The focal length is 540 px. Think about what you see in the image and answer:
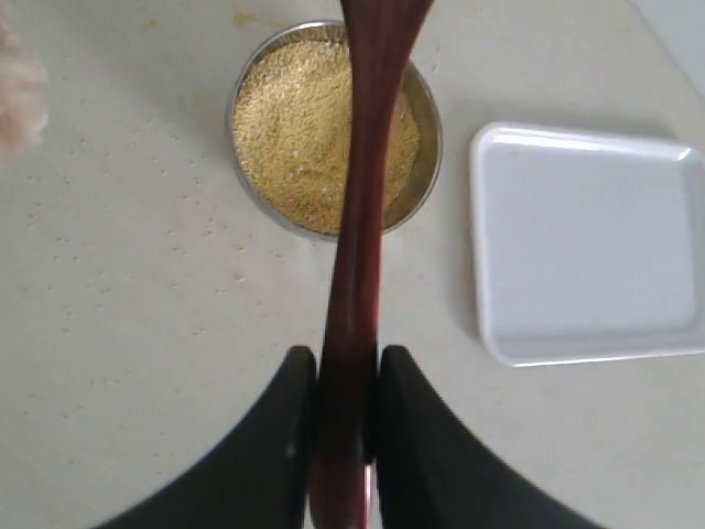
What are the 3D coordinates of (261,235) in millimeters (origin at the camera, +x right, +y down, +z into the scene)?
(-61, -4, 373)

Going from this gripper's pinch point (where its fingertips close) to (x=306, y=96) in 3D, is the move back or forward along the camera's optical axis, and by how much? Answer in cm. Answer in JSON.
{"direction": "forward", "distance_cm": 22.3}

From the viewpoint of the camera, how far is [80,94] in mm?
340

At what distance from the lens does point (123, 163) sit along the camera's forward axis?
1.134 feet

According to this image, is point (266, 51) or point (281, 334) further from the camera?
point (281, 334)

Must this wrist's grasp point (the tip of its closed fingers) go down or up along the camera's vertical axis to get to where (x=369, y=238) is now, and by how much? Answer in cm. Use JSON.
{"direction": "up", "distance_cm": 3.2}

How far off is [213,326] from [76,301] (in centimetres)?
8.2

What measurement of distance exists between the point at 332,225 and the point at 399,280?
0.279ft

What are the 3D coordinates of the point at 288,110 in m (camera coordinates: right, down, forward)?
(-0.039, -0.081, 0.337)

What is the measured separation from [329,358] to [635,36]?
21.50 inches

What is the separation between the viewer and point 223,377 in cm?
35.6

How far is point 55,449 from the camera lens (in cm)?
31.9

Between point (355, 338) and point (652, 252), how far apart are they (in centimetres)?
48.1

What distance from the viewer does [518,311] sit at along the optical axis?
0.44 metres

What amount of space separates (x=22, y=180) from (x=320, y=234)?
0.18 meters

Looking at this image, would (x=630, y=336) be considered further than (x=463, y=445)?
Yes

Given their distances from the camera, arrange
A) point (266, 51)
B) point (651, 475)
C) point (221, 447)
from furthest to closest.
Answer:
point (651, 475) > point (266, 51) > point (221, 447)

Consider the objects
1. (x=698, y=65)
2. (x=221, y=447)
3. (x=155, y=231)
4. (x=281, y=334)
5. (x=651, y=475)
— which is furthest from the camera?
(x=698, y=65)

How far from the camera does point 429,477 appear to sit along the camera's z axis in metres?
0.07

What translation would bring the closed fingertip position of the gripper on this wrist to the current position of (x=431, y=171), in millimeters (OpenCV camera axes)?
(53, -78, 235)

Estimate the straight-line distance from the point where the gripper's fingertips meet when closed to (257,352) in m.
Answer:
0.26

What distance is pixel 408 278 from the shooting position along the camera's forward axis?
41.0 cm

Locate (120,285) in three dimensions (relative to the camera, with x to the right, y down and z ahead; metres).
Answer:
(-0.142, 0.028, 0.339)

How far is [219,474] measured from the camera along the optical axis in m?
0.07

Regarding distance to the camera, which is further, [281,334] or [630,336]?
[630,336]

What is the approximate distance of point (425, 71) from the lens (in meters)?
0.43

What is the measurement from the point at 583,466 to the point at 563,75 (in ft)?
1.09
